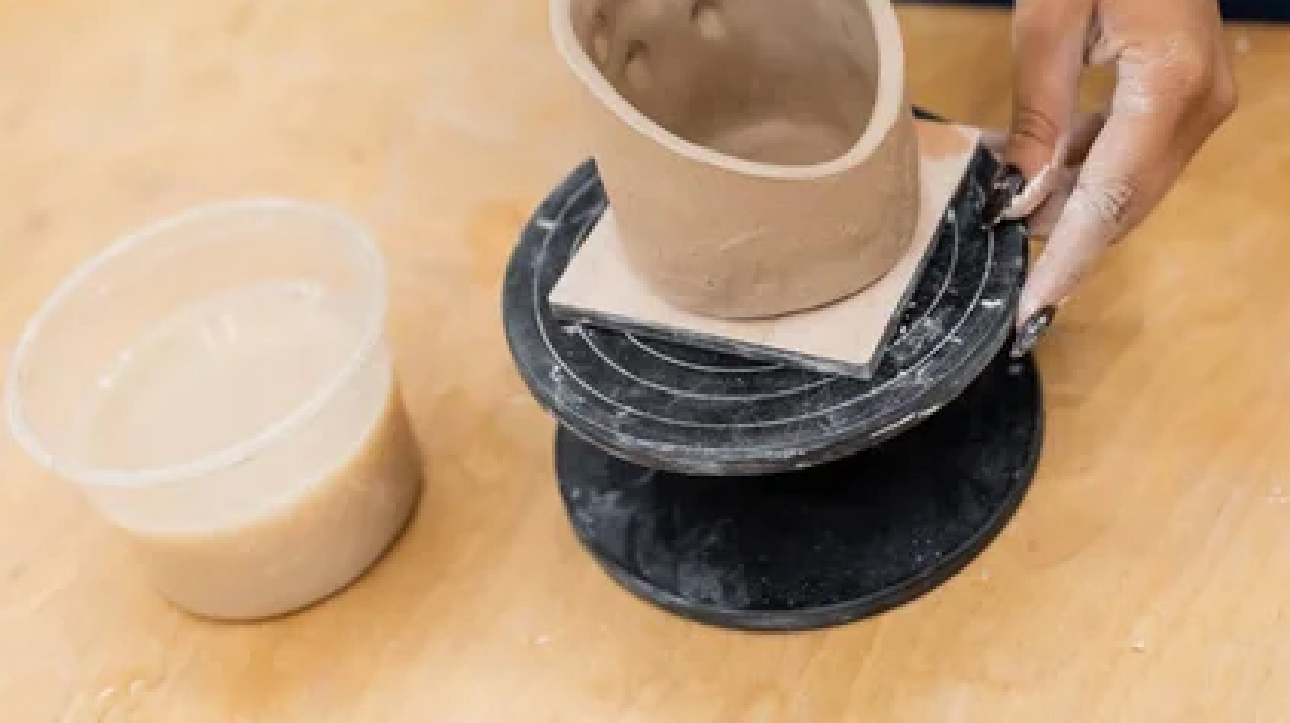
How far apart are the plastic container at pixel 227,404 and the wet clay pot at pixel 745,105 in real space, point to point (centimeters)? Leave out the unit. 19.6
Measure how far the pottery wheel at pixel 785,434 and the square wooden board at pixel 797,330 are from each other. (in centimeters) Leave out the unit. 4.2
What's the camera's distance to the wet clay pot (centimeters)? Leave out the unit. 85.2
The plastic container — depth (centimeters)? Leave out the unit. 83.6
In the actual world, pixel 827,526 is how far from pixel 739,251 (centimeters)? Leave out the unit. 10.1
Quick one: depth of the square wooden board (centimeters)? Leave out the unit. 78.1
